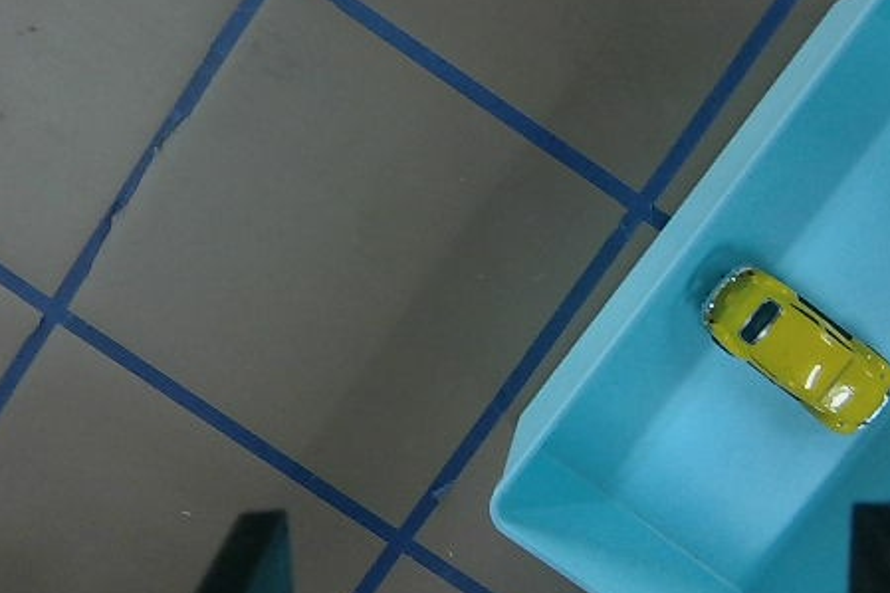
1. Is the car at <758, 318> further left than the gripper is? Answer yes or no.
no
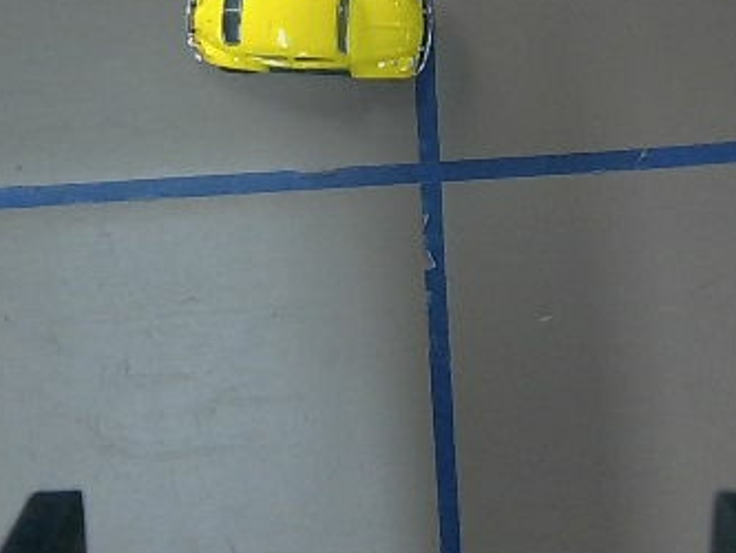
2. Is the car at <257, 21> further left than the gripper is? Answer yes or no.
yes
